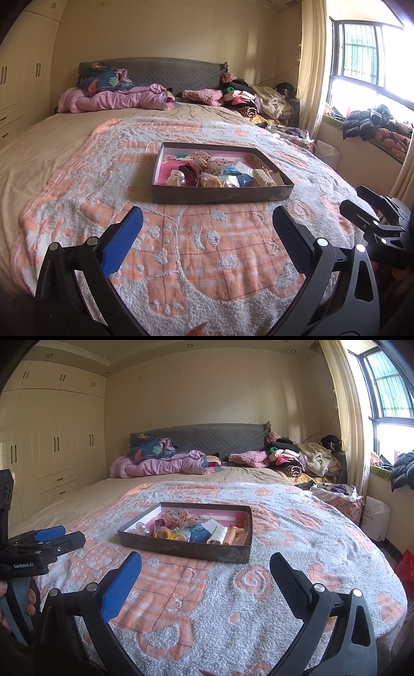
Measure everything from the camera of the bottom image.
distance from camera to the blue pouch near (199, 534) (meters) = 0.34
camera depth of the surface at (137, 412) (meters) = 2.18
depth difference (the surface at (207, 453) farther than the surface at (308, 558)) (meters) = 1.83
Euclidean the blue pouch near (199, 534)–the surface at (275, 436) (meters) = 2.00
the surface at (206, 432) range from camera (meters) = 2.05
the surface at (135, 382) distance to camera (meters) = 1.95
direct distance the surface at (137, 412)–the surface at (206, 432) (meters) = 1.34
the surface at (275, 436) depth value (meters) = 1.79
